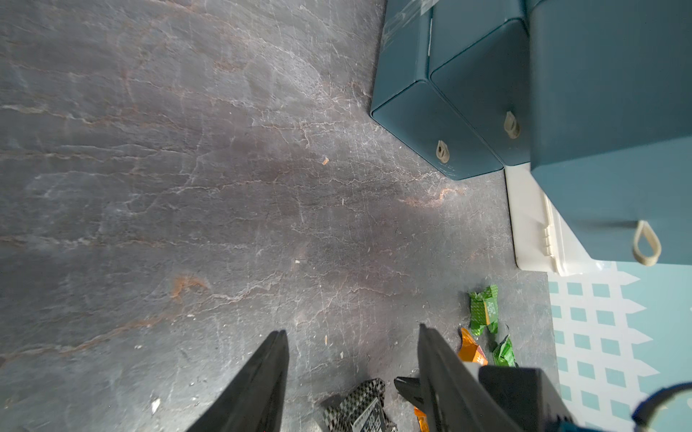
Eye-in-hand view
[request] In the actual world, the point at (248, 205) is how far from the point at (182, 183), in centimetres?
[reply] about 4.2 centimetres
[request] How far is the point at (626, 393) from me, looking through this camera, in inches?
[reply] about 21.3 inches
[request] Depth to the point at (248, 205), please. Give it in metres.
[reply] about 0.178 metres
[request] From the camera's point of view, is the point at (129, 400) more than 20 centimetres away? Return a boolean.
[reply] false
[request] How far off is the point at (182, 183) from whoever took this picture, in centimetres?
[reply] about 15.4 centimetres
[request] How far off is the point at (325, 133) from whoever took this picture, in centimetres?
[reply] about 23.3 centimetres
